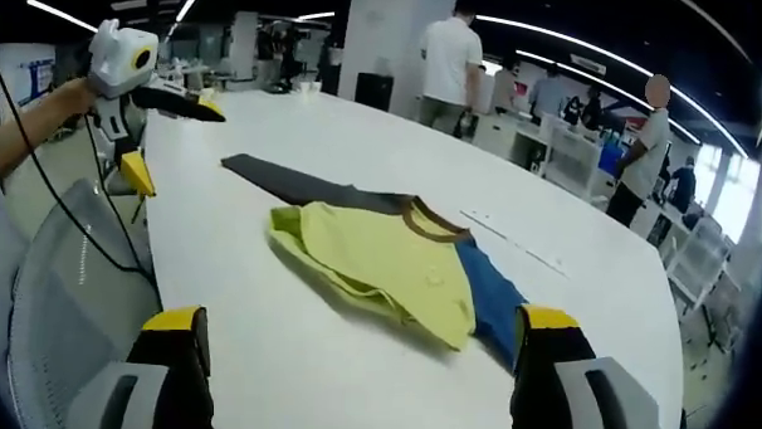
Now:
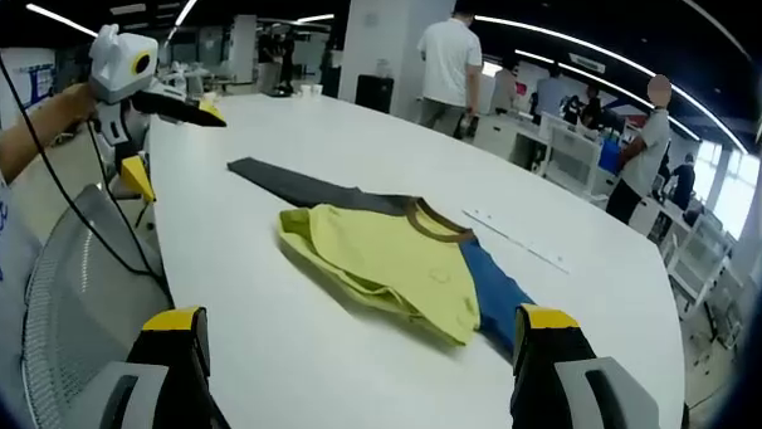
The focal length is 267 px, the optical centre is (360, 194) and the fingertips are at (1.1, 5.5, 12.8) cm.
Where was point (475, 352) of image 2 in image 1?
[470, 357]
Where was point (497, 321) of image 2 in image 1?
[493, 326]
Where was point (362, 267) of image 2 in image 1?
[354, 267]
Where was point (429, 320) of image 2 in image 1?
[422, 324]
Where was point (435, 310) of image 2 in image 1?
[428, 313]
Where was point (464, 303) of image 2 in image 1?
[459, 307]
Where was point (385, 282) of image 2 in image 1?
[377, 284]
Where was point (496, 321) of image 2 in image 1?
[491, 326]
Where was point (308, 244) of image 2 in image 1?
[298, 243]
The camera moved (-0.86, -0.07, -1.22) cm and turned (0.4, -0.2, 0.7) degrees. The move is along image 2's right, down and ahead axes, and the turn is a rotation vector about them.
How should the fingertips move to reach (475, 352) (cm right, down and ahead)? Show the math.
Same point in image 1: (470, 357)
Lens distortion: too large to triangulate
Depth by eye ≈ 26.4 cm
Right of the camera ≈ 14.2 cm
Down from the camera ≈ 19.4 cm
From the fingertips = (right, down, depth) - fingertips = (14.2, 19.4, 26.4) - (1.1, 5.5, 12.8) = (13.1, 13.9, 13.6) cm
If I closed now, would that point be between the fingertips? no
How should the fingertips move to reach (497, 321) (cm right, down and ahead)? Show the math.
Same point in image 1: (493, 326)
Lens distortion: too large to triangulate
Depth by eye ≈ 28.3 cm
Right of the camera ≈ 17.7 cm
Down from the camera ≈ 16.4 cm
From the fingertips = (right, down, depth) - fingertips = (17.7, 16.4, 28.3) - (1.1, 5.5, 12.8) = (16.6, 10.9, 15.5) cm
If I closed now, would that point be between the fingertips? no
